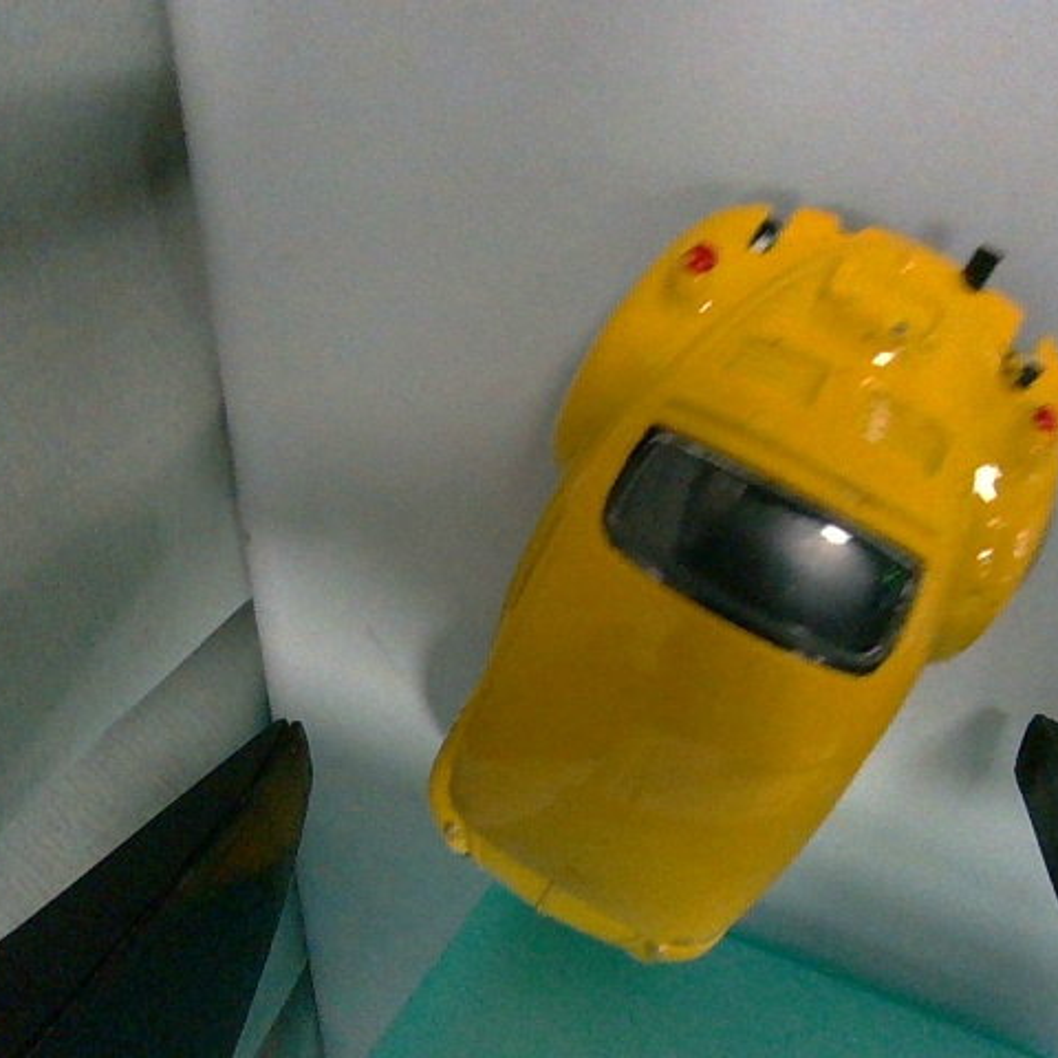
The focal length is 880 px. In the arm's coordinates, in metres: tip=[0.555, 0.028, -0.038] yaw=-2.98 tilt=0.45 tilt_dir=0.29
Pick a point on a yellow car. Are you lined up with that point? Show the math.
Yellow car: at (748, 620)
Where the gripper would land: (647, 727)
Offset right in the image ≈ 0.012 m
Offset up in the image ≈ 0.028 m
Image right, in the arm's axes = (cos(yaw), sin(yaw)) = (cos(-2.98), sin(-2.98)) = (-0.987, -0.161)
Image up, in the arm's axes = (-sin(yaw), cos(yaw)) = (0.161, -0.987)
Move = offset right × image right + offset up × image up = 0.012 × (-0.987, -0.161) + 0.028 × (0.161, -0.987) = (-0.007, -0.030) m
New position = tip + move = (0.555, 0.028) + (-0.007, -0.030) = (0.548, -0.002) m
Length of the move = √((-0.007)² + (-0.030)²) = 0.031 m
Lined up (within 0.02 m)? 0.031 ≥ 0.02, so no
